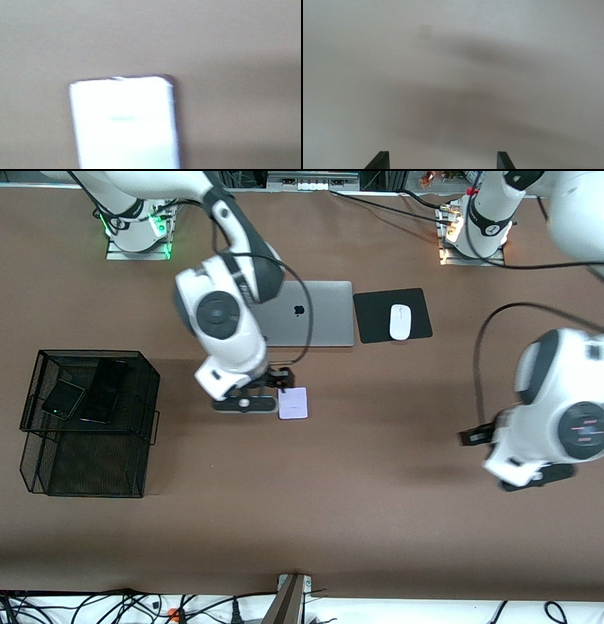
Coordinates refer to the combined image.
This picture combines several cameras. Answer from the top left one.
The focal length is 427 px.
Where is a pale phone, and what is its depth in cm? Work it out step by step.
Position in the image: (125, 134)
Opposite edges: (74, 140), (178, 130)
Apparent span = √((178 - 74)² + (140 - 130)²) = 104 px
Real span ≈ 8.2 cm
Depth = focal length × real span / apparent span = 427 × 8.2 / 104 = 33.7 cm
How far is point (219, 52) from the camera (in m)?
0.315
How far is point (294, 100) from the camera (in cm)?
31.5
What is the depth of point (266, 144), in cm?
32.2
